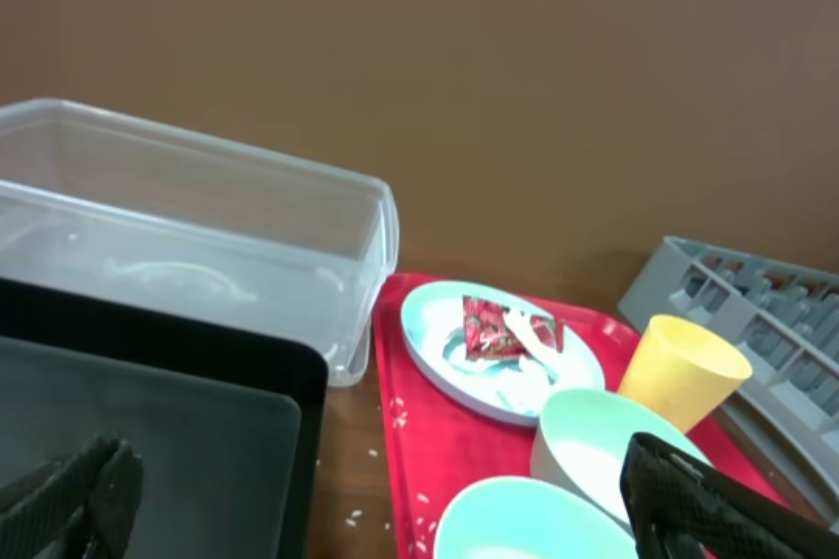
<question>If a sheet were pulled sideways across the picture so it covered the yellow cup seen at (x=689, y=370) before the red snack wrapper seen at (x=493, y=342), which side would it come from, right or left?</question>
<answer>right</answer>
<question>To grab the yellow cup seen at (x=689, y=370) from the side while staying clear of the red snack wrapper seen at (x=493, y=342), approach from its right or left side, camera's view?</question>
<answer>right</answer>
